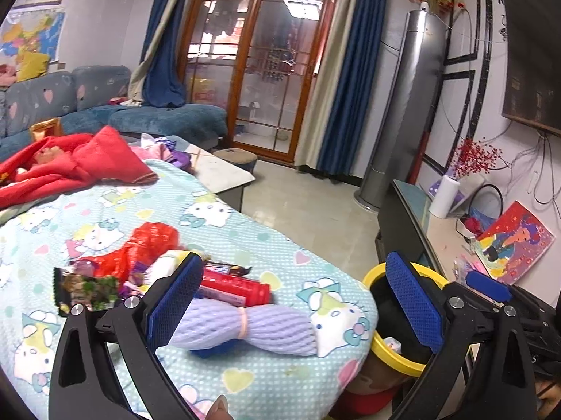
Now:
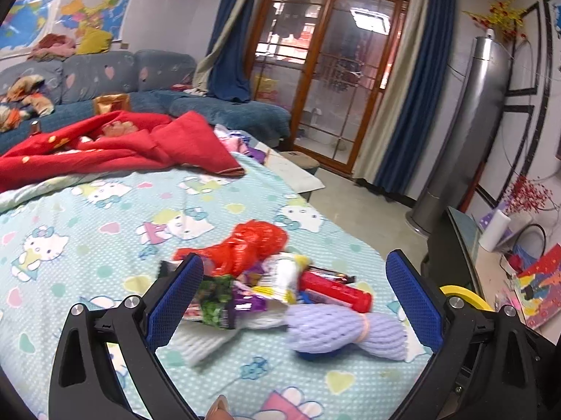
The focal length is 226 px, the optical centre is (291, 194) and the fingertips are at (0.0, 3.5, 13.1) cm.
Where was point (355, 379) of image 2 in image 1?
[254, 377]
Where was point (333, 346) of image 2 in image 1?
[207, 343]
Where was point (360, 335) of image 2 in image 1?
[240, 331]
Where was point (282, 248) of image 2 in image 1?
[175, 246]
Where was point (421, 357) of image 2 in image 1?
[339, 350]
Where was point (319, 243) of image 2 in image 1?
[223, 237]
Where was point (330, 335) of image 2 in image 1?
[197, 331]
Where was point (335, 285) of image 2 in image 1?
[226, 278]
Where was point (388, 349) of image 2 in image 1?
[286, 344]
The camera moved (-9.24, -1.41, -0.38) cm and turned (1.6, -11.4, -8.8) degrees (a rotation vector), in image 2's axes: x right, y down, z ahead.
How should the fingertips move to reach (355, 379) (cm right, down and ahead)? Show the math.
Same point in image 1: (254, 377)
Lens distortion: too large to triangulate
Estimated depth: about 16.1 cm
Right of the camera: about 6.3 cm
Down from the camera: about 18.4 cm
Offset = (right, down, depth) - fingertips = (6.3, 18.4, 16.1) - (0.0, 3.5, 13.1) = (6.3, 14.9, 3.0) cm
Between the fingers? no
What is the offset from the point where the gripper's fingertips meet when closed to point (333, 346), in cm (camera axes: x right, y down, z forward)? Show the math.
Same point in image 1: (207, 343)
Lens distortion: too large to triangulate
Estimated depth: about 15.6 cm
Right of the camera: about 3.5 cm
Down from the camera: about 12.9 cm
Offset = (right, down, depth) - fingertips = (3.5, 12.9, 15.6) - (0.0, 3.5, 13.1) = (3.5, 9.4, 2.5) cm
Between the fingers? no
